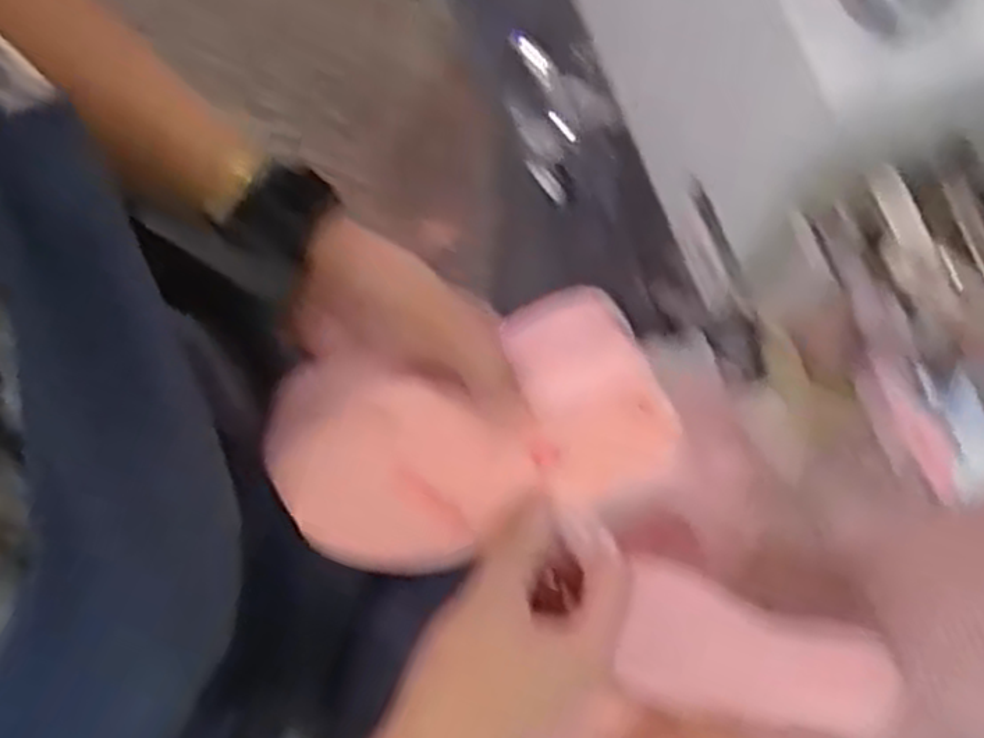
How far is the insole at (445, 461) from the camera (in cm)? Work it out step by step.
Opposite edges: (281, 503), (652, 368)
Real span ≈ 16.9 cm
Apparent span = √((652 − 281)² + (503 − 368)²) = 395 px
Focal length ≈ 1050 px
Distance from the camera = focal length × real span ÷ apparent span = 1050 × 16.9 ÷ 395 = 44.9 cm
